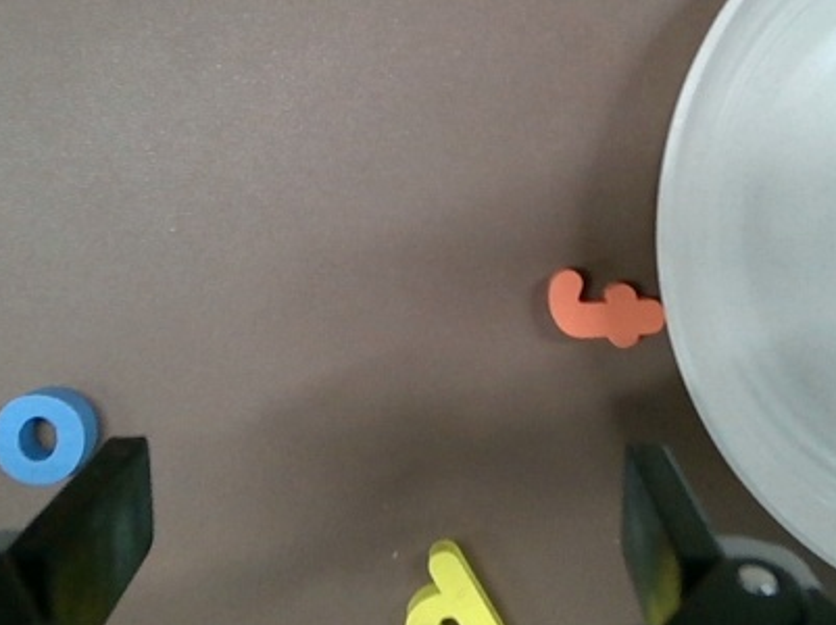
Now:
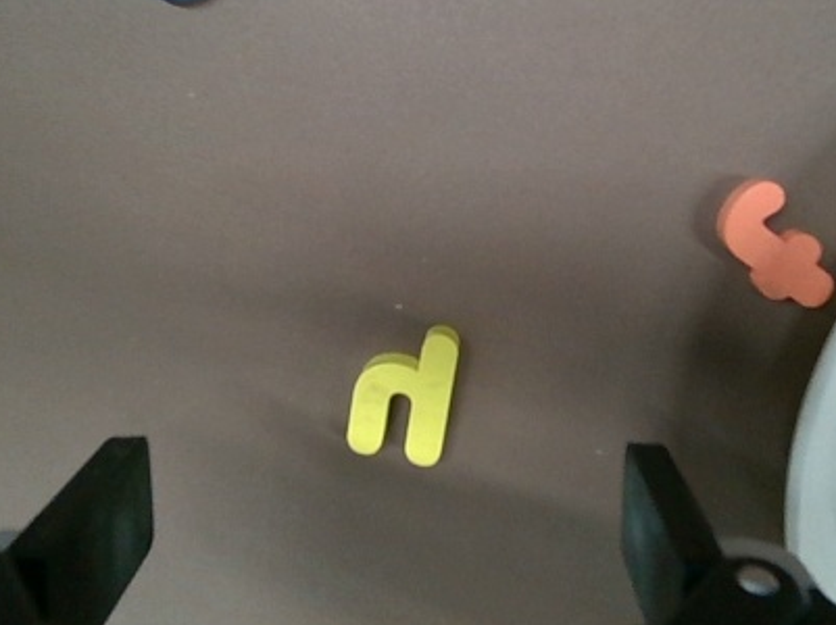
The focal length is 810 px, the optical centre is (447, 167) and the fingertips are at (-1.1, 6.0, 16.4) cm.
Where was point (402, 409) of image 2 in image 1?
out of view
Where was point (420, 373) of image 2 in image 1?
[444, 593]
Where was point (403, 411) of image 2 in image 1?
out of view
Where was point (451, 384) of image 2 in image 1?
[473, 583]
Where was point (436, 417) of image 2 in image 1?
[482, 617]
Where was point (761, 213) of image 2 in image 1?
[574, 296]
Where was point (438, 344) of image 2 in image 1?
[439, 562]
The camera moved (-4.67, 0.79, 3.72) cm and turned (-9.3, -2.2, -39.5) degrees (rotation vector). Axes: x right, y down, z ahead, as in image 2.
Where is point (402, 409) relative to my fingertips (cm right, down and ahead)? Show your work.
Match in image 1: out of view, so can't triangulate
Depth by eye: about 20.0 cm
Right of the camera = (x - centre x) * depth / focal length = (402 - 447) * 20.0 / 810 = -1.1 cm
Down from the camera = (y - centre y) * depth / focal length = (409 - 167) * 20.0 / 810 = 6.0 cm
From the fingertips = (right, down, depth) - fingertips = (-1.1, 6.0, 20.0) - (-1.1, 6.0, 16.4) = (0.0, 0.0, 3.6) cm
Is that point where the fingertips would close? no
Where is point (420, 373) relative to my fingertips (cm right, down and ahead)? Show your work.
Match in image 1: (444, 593)
Lens distortion: small
With the camera's turn undone = (444, 593) rotated by (9.3, 2.2, 39.5) degrees = (262, 364)
Shift in x = 262 - 420 = -158 px
Pixels from centre = 262 - 447 = -185 px
Depth = (focal length * move right - pixels from centre * move ahead) / shift = (810 * (-4.67) - (-185) * 3.72) / (-158) = (-3782.7 - (-688.2)) / (-158) = -3094.5 / (-158) = 19.6 cm
Right of the camera = (x - centre x) * depth / focal length = (420 - 447) * 19.6 / 810 = -0.7 cm
Down from the camera = (y - centre y) * depth / focal length = (373 - 167) * 19.6 / 810 = 5.0 cm
From the fingertips = (right, down, depth) - fingertips = (-0.7, 5.0, 19.6) - (-1.1, 6.0, 16.4) = (0.4, -1.0, 3.2) cm
Is that point where the fingertips would close? no
